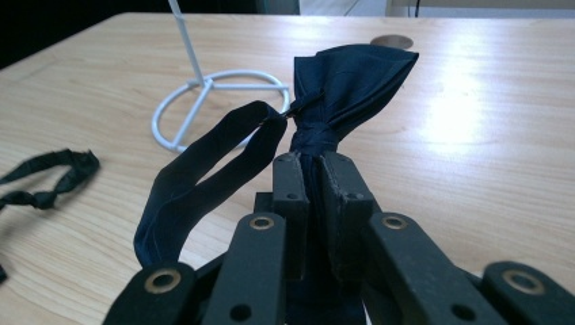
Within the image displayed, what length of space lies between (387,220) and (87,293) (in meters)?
0.184

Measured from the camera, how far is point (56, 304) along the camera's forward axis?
0.557 feet

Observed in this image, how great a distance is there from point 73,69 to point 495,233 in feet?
1.711

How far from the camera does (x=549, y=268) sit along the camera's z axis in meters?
0.151

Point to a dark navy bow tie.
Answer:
(346, 84)

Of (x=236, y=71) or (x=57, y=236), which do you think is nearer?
(x=57, y=236)

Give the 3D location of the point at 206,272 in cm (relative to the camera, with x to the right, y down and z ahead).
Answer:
(-1.8, 2.4, 6.5)

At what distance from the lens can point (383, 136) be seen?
237 millimetres

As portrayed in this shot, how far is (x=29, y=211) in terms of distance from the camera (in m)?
0.225

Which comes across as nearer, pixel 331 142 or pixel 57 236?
pixel 331 142

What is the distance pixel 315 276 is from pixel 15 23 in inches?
49.56

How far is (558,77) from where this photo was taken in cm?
26.3

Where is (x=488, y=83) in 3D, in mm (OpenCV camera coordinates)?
(187, -73, 270)

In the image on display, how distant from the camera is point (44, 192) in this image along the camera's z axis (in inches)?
8.46

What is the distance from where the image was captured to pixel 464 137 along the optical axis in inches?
8.84

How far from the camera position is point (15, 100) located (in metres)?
0.368

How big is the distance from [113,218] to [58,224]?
4.2cm

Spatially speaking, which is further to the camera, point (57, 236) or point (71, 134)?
point (71, 134)
